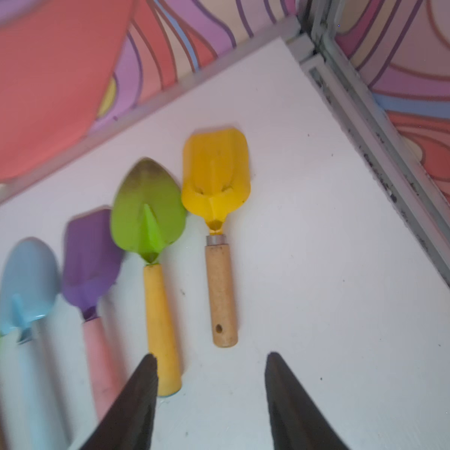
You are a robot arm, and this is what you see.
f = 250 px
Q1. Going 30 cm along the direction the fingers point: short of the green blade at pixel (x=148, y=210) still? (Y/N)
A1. N

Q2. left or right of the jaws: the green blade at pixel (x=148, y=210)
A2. Pretty sure it's left.

